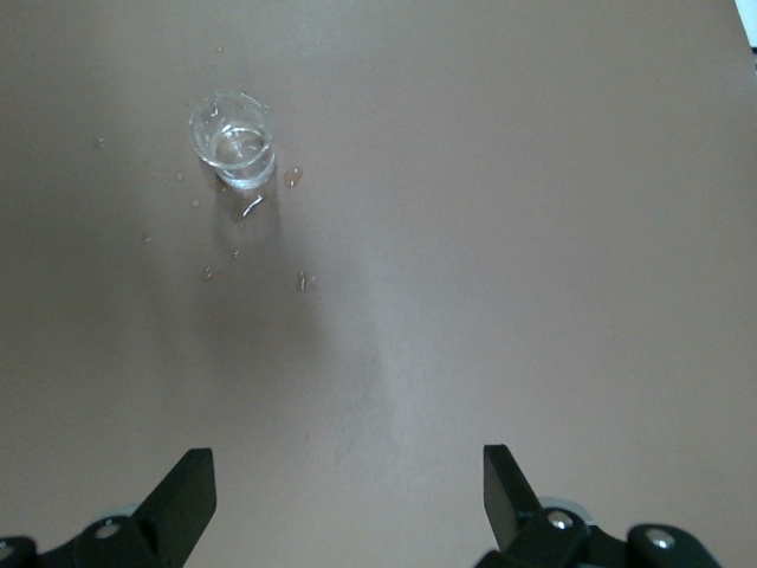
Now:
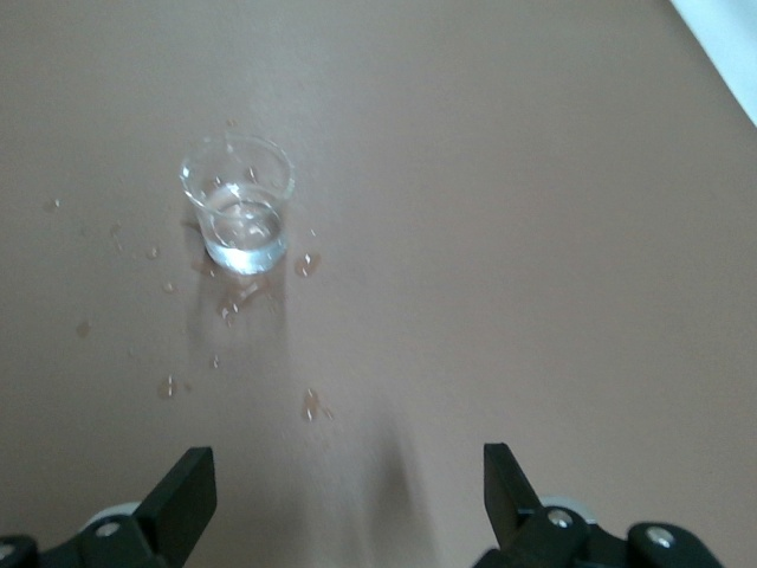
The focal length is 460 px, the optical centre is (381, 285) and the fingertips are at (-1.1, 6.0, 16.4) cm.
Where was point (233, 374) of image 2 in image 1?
[248, 263]
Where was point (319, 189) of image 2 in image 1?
[299, 112]
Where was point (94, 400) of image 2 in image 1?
[161, 284]
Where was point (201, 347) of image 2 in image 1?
[224, 245]
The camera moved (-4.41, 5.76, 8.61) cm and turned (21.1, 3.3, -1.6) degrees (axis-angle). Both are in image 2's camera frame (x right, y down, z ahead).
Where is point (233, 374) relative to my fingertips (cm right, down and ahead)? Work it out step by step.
In image 1: (248, 263)
Lens distortion: small
Without the rotation = (248, 263) rotated by (-21.1, -3.3, 1.6) degrees = (209, 434)
Parallax in y = 434 − 374 = 60 px
Pixels from centre = 434 − 285 = 149 px
Depth = (focal length × move down − pixels from centre × move ahead) ÷ parallax = (460 × 5.76 − 149 × 8.61) ÷ 60 = (2649.6 − 1282.89) ÷ 60 = 1366.71 ÷ 60 = 22.8 cm
Right of the camera = (x − centre x) × depth ÷ focal length = (233 − 381) × 22.8 ÷ 460 = -7.3 cm
Down from the camera = (y − centre y) × depth ÷ focal length = (374 − 285) × 22.8 ÷ 460 = 4.4 cm
Offset = (right, down, depth) − fingertips = (-7.3, 4.4, 22.8) − (-1.1, 6.0, 16.4) = (-6.2, -1.6, 6.4) cm
Between the fingers? no
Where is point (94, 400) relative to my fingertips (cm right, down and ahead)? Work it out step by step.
In image 1: (161, 284)
Lens distortion: small
Without the rotation = (161, 284) rotated by (-21.1, -3.3, 1.6) degrees = (108, 457)
Parallax in y = 457 − 400 = 57 px
Pixels from centre = 457 − 285 = 172 px
Depth = (focal length × move down − pixels from centre × move ahead) ÷ parallax = (460 × 5.76 − 172 × 8.61) ÷ 57 = (2649.6 − 1480.92) ÷ 57 = 1168.68 ÷ 57 = 20.5 cm
Right of the camera ≈ -13.0 cm
Down from the camera ≈ 5.2 cm
Offset = (right, down, depth) − fingertips = (-13.0, 5.2, 20.5) − (-1.1, 6.0, 16.4) = (-11.9, -0.8, 4.1) cm
Between the fingers? no
